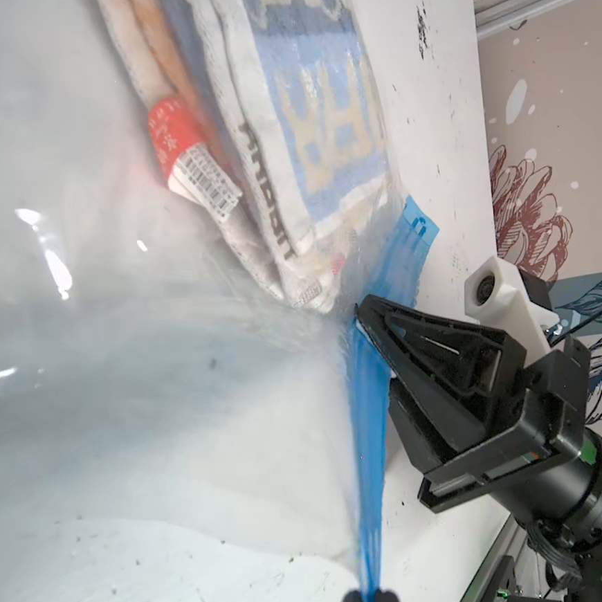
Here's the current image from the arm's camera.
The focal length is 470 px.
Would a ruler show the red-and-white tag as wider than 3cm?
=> No
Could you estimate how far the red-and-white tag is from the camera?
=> 14.9cm
